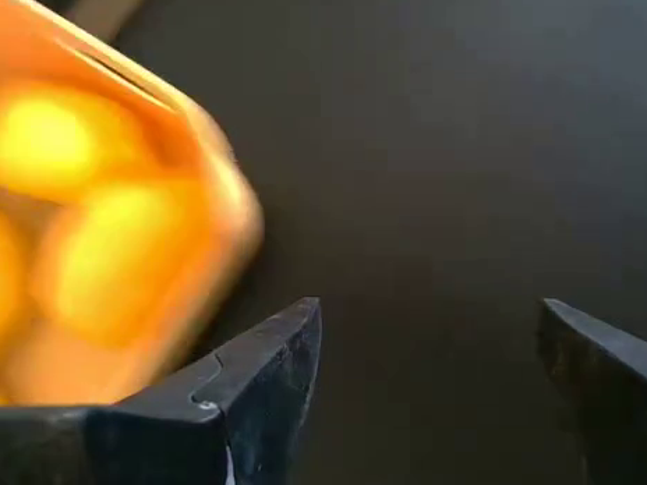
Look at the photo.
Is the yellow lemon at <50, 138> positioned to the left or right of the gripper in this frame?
left
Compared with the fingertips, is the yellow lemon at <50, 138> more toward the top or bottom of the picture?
top
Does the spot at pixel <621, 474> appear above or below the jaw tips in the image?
below
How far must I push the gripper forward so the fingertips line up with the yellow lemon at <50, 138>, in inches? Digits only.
3.3
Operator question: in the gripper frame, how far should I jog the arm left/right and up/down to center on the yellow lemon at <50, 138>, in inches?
5.8 left; 1.3 up
